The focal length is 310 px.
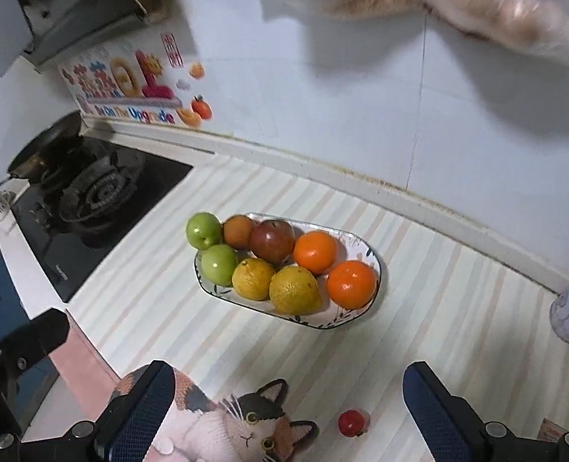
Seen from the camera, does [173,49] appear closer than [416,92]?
No

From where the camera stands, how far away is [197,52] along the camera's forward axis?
478 mm

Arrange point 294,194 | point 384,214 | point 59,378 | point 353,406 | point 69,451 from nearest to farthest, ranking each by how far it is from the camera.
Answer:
point 69,451
point 353,406
point 384,214
point 294,194
point 59,378

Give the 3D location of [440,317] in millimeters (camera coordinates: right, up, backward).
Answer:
(207, -108, -362)

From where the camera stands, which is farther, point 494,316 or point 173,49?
point 173,49

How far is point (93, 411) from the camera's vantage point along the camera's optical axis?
1.100 ft

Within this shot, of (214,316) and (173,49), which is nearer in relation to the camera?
(214,316)

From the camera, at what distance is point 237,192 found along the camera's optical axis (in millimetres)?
571

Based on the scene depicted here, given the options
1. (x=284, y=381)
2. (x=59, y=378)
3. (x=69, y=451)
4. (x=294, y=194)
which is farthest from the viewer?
(x=59, y=378)

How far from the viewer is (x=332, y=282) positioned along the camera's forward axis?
0.369m

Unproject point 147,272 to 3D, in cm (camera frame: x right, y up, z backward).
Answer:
(-22.9, -6.4, -48.3)

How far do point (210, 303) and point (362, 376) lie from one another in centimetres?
23.3

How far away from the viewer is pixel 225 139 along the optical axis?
62.7 cm

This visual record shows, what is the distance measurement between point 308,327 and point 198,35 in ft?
1.650

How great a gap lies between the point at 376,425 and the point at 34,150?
119.7cm

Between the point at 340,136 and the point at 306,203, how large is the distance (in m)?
0.129

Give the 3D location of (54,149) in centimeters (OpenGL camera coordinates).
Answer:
(-64.2, 26.1, -68.2)

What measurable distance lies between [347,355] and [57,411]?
1.511 m

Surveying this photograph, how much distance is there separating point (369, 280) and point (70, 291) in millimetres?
527

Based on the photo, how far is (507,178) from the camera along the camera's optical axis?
322 millimetres

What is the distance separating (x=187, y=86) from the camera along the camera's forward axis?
56.7cm

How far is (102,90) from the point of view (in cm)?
76.9

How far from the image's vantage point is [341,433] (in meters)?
0.282
